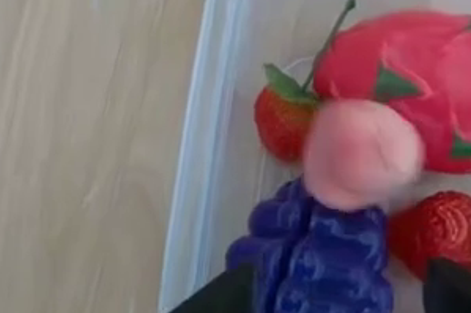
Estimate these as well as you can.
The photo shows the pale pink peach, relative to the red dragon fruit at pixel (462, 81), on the left.
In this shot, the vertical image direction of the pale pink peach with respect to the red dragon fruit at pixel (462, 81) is down.
